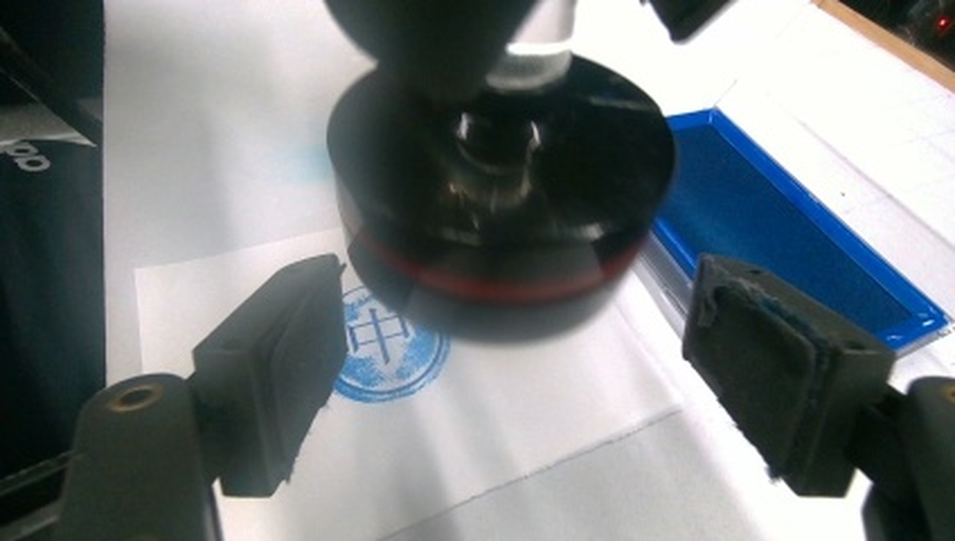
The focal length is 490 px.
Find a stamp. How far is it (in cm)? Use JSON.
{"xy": [395, 357], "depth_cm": 15.4}
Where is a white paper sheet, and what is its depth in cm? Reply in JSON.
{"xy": [521, 404], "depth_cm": 15.0}
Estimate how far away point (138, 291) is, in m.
0.156
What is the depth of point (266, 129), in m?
0.211
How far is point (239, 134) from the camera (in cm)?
20.7
